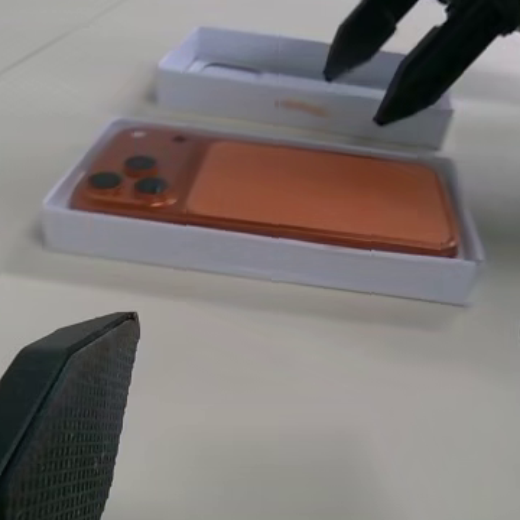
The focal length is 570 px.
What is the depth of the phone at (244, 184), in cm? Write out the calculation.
Actual size ≈ 15.6 cm
Edge pixels: (92, 164), (454, 213)
Apparent size = √((454 - 92)² + (213 - 164)²) = 365 px
Distance from the camera = focal length · actual size / apparent size = 570 · 15.6 / 365 = 24.4 cm
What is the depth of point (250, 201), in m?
0.23
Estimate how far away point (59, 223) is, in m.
0.22
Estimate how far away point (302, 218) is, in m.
0.23
